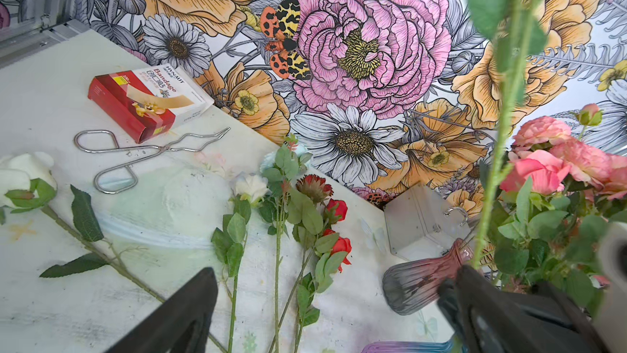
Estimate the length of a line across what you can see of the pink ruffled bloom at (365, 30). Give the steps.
Physical size ~ 30.4 cm
Edges: (298, 28), (449, 34)
Size in the image = sqrt((449 - 298)**2 + (34 - 28)**2) = 151 px
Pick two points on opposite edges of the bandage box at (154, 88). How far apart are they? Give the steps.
Physical size ~ 14.0 cm
Edges: (120, 126), (174, 68)
Size in the image = sqrt((174 - 120)**2 + (126 - 68)**2) = 79 px
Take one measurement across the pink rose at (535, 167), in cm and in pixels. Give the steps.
Physical size ~ 5.4 cm
Edges: (533, 191), (537, 150)
Size in the image = sqrt((537 - 533)**2 + (191 - 150)**2) = 41 px
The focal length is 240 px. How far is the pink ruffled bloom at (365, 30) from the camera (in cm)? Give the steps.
Depth = focal length * physical size / size in the image = 240 * 30.4 / 151 = 48.3 cm
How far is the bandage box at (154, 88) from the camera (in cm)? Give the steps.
Depth = focal length * physical size / size in the image = 240 * 14.0 / 79 = 42.5 cm
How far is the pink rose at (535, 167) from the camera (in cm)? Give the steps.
Depth = focal length * physical size / size in the image = 240 * 5.4 / 41 = 31.6 cm
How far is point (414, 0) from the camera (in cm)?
45.3
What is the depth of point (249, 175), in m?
0.451
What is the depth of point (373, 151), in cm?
68.5
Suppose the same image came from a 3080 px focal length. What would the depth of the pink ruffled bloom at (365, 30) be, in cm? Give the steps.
Depth = focal length * physical size / size in the image = 3080 * 30.4 / 151 = 620.1 cm
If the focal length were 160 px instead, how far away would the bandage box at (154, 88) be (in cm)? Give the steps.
Depth = focal length * physical size / size in the image = 160 * 14.0 / 79 = 28.4 cm
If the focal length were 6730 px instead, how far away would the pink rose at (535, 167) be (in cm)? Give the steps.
Depth = focal length * physical size / size in the image = 6730 * 5.4 / 41 = 886.4 cm
